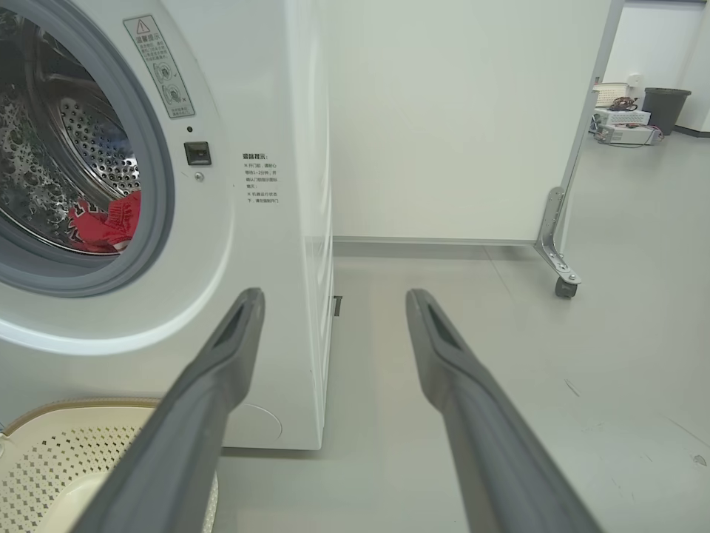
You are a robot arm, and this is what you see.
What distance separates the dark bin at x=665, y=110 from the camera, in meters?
Approx. 2.322 metres
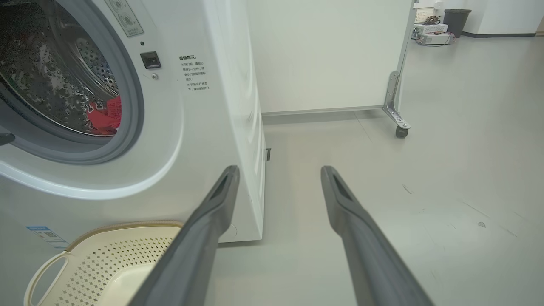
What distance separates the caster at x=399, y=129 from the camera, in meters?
Approx. 0.840 metres
